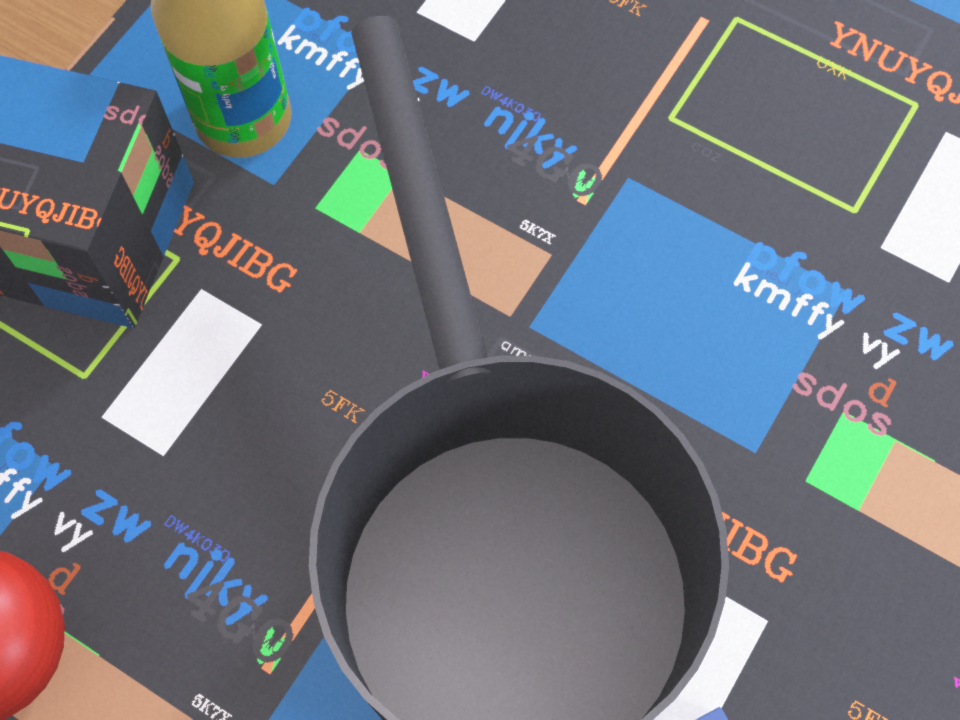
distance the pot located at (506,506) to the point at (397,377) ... 88 millimetres
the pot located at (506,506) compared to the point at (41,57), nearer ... the pot located at (506,506)
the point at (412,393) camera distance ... 556 millimetres
